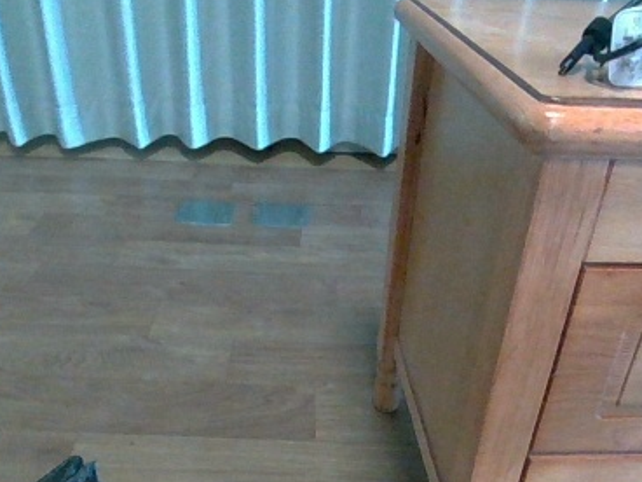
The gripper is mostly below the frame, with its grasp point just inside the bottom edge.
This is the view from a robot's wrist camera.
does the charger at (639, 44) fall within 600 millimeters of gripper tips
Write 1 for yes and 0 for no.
1

